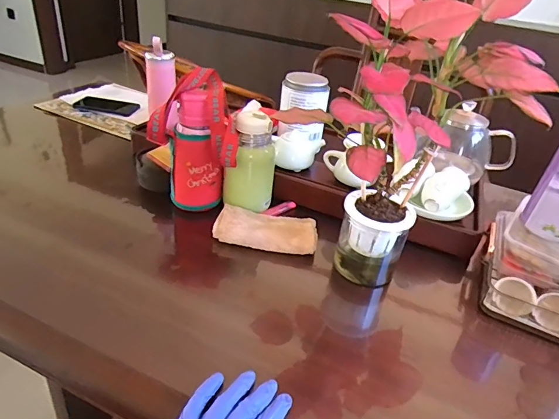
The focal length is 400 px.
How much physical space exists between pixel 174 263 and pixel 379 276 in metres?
0.420

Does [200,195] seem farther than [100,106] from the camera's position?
No

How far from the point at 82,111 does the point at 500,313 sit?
1.133m

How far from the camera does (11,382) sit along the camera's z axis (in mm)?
1449

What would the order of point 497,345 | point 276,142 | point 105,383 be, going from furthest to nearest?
point 276,142 > point 497,345 > point 105,383

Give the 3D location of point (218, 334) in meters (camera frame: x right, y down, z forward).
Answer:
(-0.298, 0.612, 1.967)

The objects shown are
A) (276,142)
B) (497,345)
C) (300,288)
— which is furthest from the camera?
(300,288)

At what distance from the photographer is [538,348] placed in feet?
1.940

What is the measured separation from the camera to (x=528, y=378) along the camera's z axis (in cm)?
72.6

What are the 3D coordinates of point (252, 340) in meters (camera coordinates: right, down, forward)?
(-0.124, 0.603, 1.850)

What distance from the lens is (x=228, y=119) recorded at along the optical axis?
672mm

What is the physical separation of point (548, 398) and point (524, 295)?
0.824ft

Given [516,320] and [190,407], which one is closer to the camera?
[190,407]

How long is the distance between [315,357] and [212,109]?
0.497 metres

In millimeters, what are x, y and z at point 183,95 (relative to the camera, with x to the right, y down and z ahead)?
(-156, -184, 648)

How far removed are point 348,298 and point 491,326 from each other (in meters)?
0.219

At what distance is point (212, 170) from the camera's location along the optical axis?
71.8 centimetres

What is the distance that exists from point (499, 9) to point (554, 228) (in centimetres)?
33.2

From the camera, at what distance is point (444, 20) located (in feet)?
1.479

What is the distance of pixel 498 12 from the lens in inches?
19.28

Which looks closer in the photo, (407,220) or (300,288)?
(407,220)

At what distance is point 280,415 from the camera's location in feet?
1.403

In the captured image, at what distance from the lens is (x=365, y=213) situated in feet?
1.961
